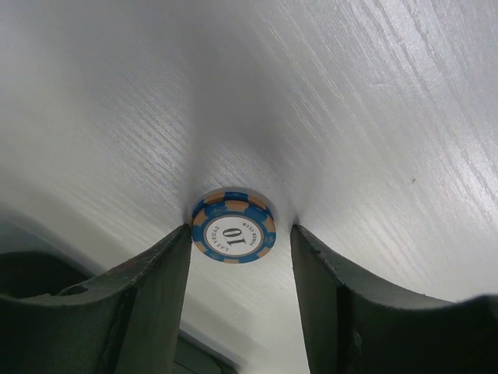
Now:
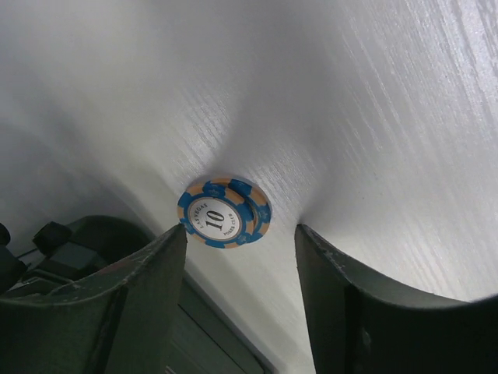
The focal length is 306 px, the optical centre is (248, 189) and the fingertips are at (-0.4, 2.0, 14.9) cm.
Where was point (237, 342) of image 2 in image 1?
[190, 348]
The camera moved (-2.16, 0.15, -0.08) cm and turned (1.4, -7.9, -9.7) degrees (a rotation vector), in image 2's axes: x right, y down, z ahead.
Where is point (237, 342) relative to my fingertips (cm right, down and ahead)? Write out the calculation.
Match in image 1: (190, 348)
Lens distortion: small
Corrected for the turn = (190, 348) rotated by (-1.4, 7.9, 9.7) degrees = (206, 345)
Shift in x = 206 − 237 = -31 px
Pixels from centre = 206 − 248 = -42 px
Depth = (focal length × move right − pixels from centre × move ahead) / shift = (306 × (-2.16) − (-42) × (-0.08)) / (-31) = (-660.96 − 3.36) / (-31) = -664.32 / (-31) = 21.4 cm
Right of the camera = (x − centre x) × depth / focal length = (237 − 248) × 21.4 / 306 = -0.8 cm
Down from the camera = (y − centre y) × depth / focal length = (342 − 189) × 21.4 / 306 = 10.7 cm
From the fingertips = (right, down, depth) − fingertips = (-0.8, 10.7, 21.4) − (-0.4, 2.0, 14.9) = (-0.4, 8.7, 6.5) cm
If I closed now, would that point be between the fingertips? no
